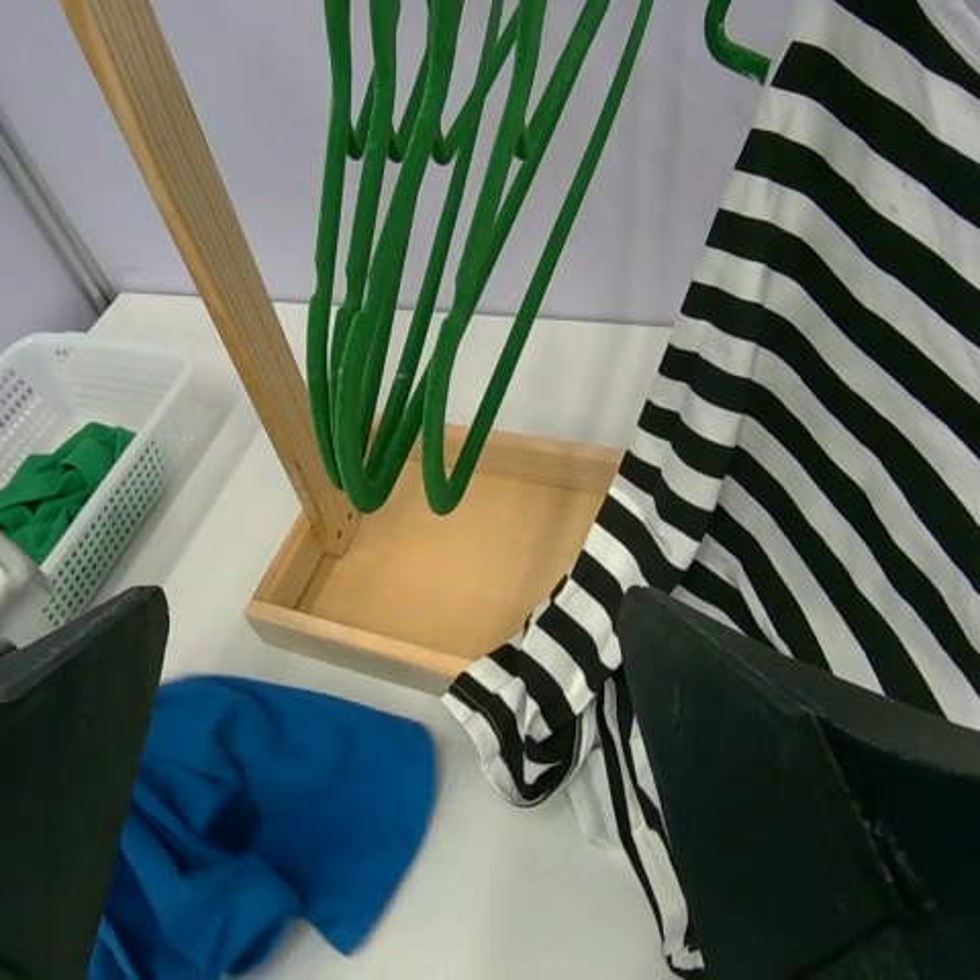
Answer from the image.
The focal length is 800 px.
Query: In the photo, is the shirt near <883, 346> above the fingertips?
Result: Yes.
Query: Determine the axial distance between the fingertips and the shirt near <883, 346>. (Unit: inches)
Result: In the gripper's forward direction, the gap from the tips to the shirt near <883, 346> measures 8.4 in.
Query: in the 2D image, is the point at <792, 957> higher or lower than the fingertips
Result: The point at <792, 957> is lower in the 2D image.
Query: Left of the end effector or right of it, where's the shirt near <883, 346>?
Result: Relative to my fingers, the shirt near <883, 346> is on my right.
